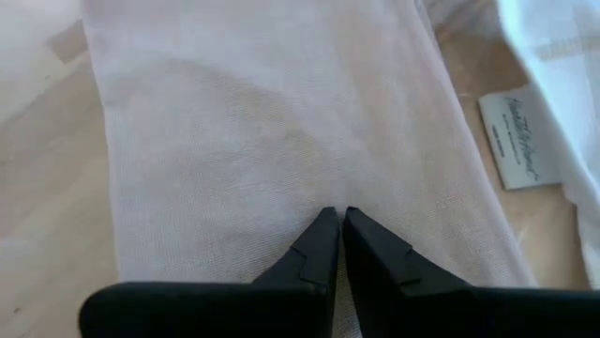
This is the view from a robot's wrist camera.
<question>Of the right or left border of the picture, which does the sewn label @ (513, 112) sit nearer to?</question>
<answer>right</answer>
<question>Suppose the image is cut down the middle and the two halves trade places. Would the sewn label @ (513, 112) then sit in the right-hand half?</question>
<answer>no</answer>
